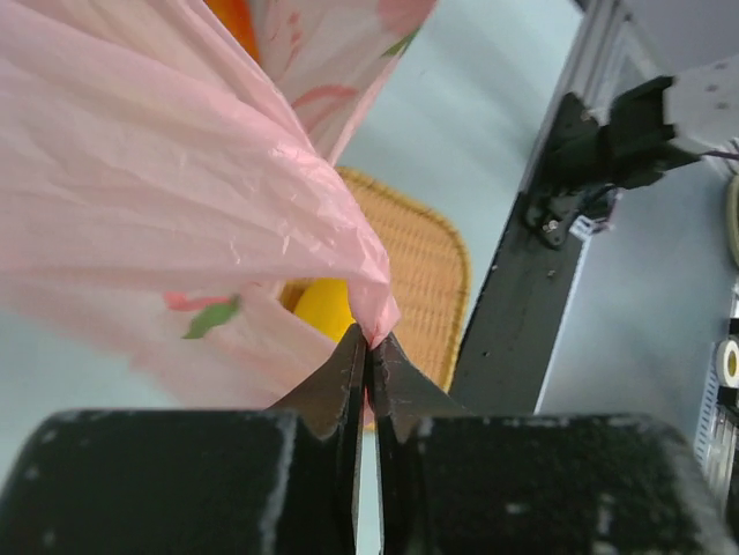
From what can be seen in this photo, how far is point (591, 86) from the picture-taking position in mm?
586

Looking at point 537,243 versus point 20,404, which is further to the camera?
point 537,243

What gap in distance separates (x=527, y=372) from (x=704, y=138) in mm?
269

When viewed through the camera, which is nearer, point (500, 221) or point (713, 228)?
point (500, 221)

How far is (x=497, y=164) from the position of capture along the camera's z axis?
49.0 centimetres

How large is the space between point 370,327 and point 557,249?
45.0cm

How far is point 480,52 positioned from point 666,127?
20.6 centimetres

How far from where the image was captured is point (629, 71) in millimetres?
637

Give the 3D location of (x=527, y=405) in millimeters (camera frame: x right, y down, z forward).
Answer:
(164, 132, 479)

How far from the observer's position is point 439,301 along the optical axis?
1.360ft

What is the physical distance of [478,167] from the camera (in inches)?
18.71

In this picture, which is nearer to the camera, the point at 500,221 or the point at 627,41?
the point at 500,221

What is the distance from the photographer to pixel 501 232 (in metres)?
0.485

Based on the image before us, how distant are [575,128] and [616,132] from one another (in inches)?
4.68

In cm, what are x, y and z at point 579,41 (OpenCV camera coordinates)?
(27.0, -31.5, 58.6)

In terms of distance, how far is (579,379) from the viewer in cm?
52.7

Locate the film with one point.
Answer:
(209, 197)

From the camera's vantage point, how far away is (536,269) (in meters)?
0.502
